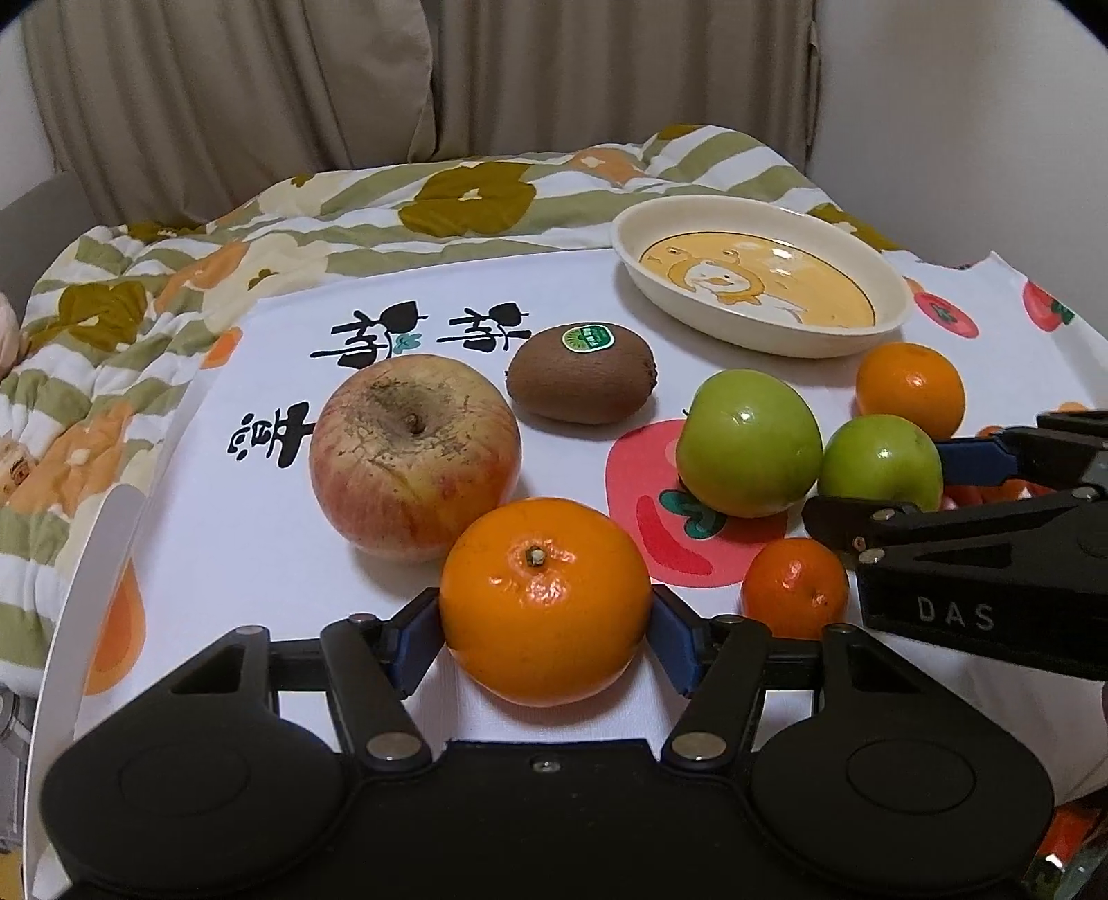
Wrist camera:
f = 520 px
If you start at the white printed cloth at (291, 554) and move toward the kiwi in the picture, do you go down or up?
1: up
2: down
1
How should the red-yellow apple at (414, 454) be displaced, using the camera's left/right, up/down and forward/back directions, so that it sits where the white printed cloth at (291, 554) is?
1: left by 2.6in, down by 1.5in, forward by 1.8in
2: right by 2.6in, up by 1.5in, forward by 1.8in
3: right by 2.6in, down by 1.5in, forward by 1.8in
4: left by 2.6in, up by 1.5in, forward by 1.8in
1
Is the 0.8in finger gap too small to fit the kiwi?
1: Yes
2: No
1
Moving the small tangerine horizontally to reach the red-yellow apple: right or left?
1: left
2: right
1
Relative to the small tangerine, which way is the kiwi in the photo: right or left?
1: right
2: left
2
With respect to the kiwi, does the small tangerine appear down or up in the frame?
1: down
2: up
1
